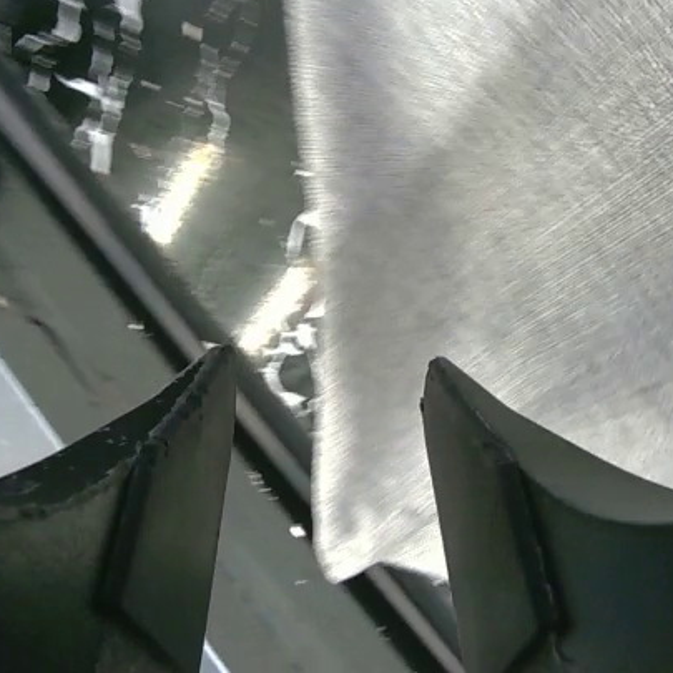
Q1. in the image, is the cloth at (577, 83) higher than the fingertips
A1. yes

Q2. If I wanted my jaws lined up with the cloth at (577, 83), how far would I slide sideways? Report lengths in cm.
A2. 5.5 to the right

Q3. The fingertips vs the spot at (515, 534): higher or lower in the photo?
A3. higher

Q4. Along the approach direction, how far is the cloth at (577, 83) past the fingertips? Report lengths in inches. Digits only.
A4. 1.6

